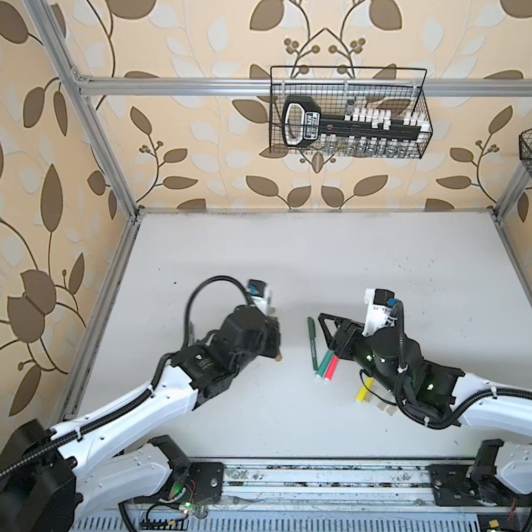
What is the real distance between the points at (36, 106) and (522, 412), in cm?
103.7
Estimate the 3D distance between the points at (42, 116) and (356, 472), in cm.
100.2
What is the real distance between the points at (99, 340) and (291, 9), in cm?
89.7
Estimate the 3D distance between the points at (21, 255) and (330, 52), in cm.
79.5
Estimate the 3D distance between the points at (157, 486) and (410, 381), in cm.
43.8
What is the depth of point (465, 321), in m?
0.981
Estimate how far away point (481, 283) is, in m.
1.060
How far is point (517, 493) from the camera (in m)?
0.623
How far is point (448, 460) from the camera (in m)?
0.783
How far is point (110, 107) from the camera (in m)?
1.002
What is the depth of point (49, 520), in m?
0.405
